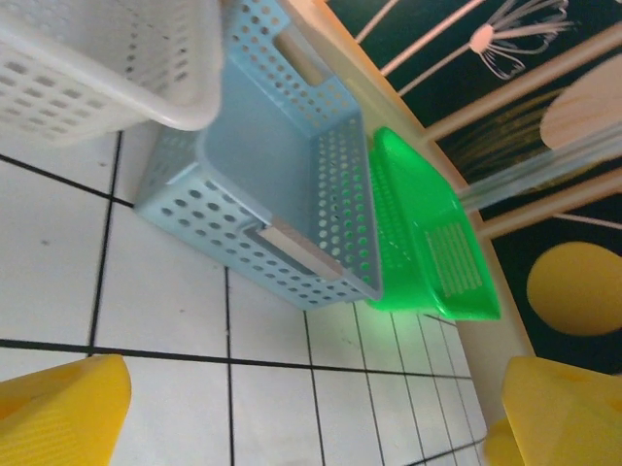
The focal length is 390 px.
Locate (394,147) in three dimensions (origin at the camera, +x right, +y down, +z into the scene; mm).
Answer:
(120, -124, 541)

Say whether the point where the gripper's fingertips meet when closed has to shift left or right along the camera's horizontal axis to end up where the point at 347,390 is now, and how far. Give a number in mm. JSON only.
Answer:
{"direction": "right", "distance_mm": 37}

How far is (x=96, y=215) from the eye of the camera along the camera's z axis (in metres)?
0.242

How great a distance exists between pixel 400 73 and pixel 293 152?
22.7 cm

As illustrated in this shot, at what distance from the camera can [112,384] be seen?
0.087m

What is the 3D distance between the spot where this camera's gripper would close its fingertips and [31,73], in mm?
165

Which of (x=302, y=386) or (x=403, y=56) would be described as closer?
(x=302, y=386)

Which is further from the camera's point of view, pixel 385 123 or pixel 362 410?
pixel 385 123

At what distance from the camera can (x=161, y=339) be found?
24.6 centimetres

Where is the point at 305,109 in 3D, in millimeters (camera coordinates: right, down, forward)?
(-5, -164, 501)

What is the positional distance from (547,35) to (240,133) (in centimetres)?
46.7

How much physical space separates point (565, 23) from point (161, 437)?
0.675 meters

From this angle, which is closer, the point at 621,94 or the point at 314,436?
the point at 314,436

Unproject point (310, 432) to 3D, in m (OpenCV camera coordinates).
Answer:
(0.001, 0.166, 0.321)

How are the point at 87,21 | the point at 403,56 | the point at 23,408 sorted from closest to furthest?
the point at 23,408 < the point at 87,21 < the point at 403,56

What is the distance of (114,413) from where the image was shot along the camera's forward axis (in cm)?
8.8

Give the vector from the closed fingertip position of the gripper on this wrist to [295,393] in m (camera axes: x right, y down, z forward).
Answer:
(-0.013, 0.100, 0.231)

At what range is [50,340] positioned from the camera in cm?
19.5

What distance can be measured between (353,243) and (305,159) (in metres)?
0.160

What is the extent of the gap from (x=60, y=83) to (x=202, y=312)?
17.2 cm

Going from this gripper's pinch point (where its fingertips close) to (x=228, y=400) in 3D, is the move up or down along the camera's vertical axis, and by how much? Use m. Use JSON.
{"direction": "down", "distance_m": 0.082}

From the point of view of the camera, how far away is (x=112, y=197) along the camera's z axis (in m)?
0.256

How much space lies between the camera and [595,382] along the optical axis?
0.249 feet

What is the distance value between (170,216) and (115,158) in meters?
0.059

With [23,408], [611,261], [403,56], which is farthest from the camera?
[611,261]

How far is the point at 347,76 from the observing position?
0.559m

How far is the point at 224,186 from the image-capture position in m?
0.220
